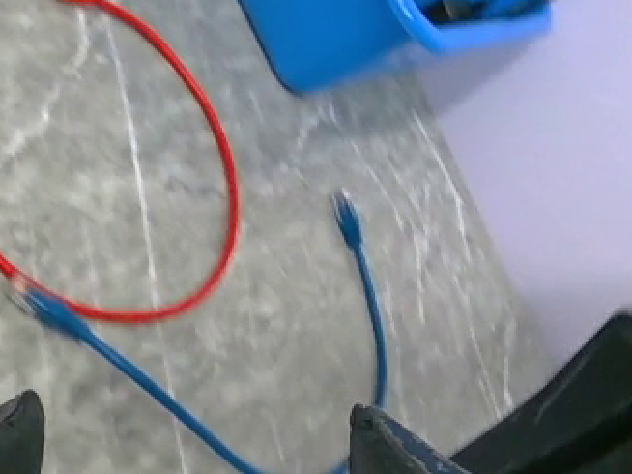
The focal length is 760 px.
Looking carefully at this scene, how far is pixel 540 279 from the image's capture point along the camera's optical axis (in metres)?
0.806

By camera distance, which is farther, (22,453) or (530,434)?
(530,434)

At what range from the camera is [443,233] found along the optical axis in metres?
0.708

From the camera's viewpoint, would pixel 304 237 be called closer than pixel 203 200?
No

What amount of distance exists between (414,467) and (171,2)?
1.557 ft

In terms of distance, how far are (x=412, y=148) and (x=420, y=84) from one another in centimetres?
10.6

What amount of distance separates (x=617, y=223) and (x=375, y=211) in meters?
0.270

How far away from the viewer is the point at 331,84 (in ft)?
1.952

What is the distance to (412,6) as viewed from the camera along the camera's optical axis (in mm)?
499

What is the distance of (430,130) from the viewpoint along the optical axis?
0.763 metres

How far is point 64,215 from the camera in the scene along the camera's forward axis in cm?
39.0

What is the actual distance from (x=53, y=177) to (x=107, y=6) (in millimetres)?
133

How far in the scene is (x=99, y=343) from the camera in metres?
0.353

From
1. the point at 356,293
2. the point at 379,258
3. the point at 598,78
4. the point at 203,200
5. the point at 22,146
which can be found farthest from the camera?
the point at 598,78

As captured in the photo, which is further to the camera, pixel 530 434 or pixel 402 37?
pixel 402 37

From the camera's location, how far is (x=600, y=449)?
0.198 metres

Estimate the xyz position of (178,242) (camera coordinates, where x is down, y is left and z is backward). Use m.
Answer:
(0.004, 0.081, -0.446)

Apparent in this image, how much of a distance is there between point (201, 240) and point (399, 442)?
0.354 meters

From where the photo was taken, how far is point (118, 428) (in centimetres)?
36.4

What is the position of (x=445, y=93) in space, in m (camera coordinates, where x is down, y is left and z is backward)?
(-0.143, -0.129, -0.811)

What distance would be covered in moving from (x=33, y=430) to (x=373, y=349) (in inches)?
17.08

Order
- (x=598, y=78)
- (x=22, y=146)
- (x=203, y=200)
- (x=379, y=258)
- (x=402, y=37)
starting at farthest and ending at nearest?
(x=598, y=78)
(x=379, y=258)
(x=402, y=37)
(x=203, y=200)
(x=22, y=146)

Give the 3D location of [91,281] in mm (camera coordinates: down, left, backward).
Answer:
(23, 117, -387)
